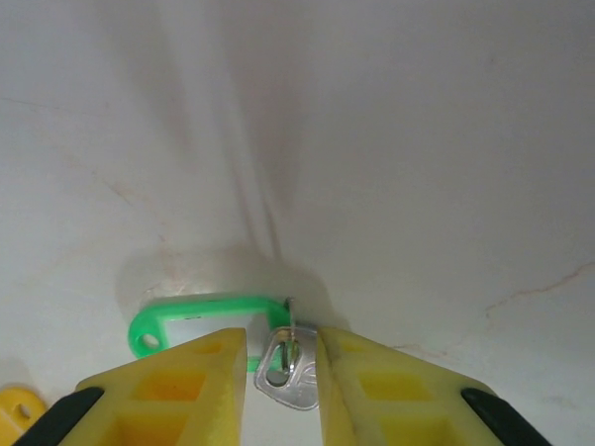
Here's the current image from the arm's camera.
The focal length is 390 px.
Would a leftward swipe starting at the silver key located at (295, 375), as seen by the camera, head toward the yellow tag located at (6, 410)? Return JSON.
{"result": "yes"}
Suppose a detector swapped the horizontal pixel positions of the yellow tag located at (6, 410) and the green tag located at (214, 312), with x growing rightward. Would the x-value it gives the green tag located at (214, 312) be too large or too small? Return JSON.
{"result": "too small"}
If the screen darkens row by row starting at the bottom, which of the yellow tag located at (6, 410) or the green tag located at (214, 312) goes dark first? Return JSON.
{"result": "the yellow tag"}
